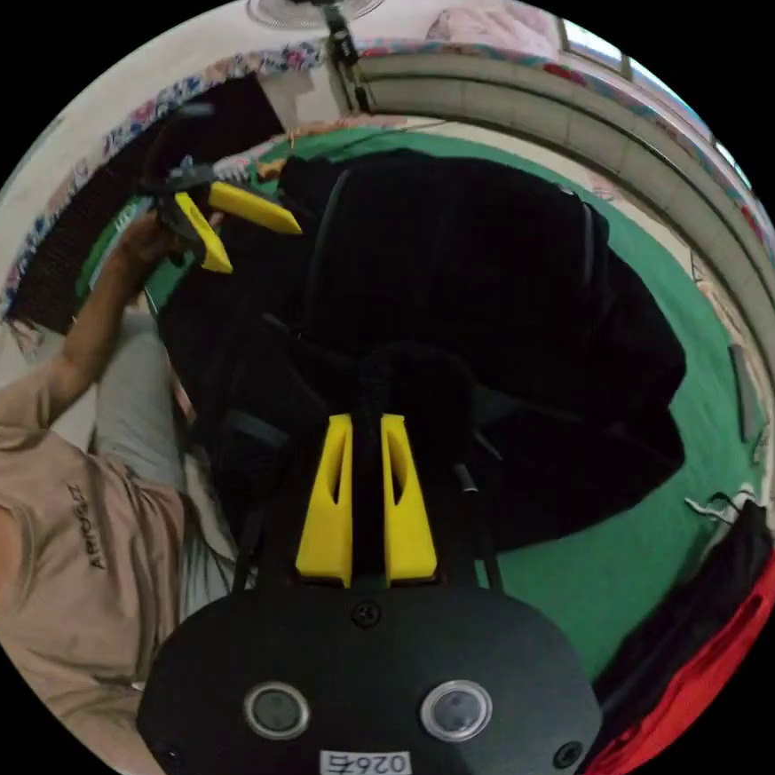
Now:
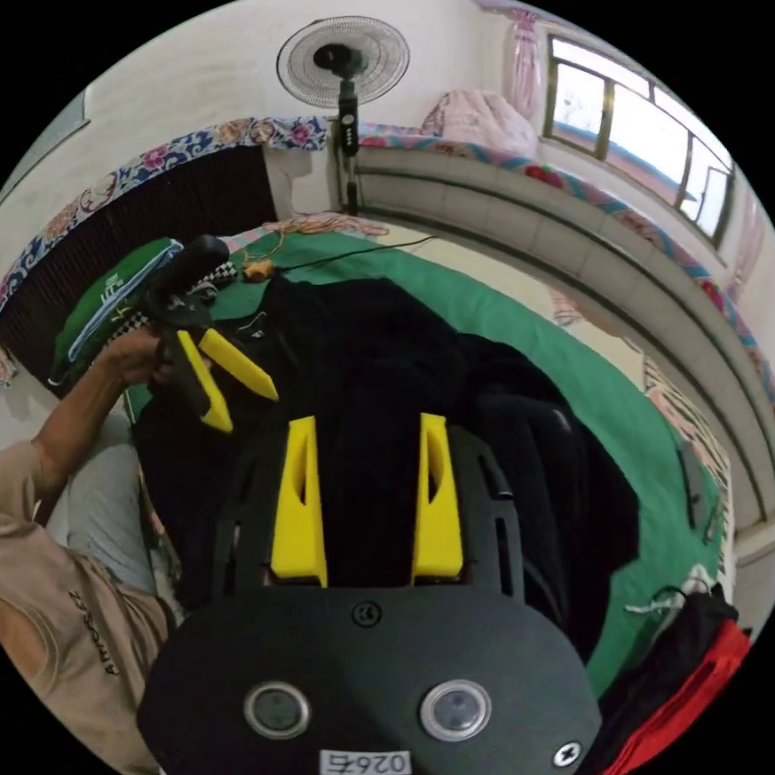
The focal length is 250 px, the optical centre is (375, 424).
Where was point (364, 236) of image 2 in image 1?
[380, 127]
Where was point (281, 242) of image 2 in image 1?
[293, 145]
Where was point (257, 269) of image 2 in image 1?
[271, 168]
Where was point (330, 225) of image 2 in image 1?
[342, 123]
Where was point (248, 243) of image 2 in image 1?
[258, 156]
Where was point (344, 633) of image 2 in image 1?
on the gripper
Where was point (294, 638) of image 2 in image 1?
on the gripper
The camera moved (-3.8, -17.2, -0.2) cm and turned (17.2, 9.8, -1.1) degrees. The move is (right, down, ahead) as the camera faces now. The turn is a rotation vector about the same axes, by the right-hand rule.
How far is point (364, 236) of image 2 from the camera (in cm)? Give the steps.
Match in image 1: (380, 127)
Lens distortion: too large to triangulate
Depth ≈ 84.1 cm
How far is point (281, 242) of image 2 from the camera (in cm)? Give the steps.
Match in image 1: (293, 145)
Lens distortion: too large to triangulate
Depth ≈ 84.2 cm
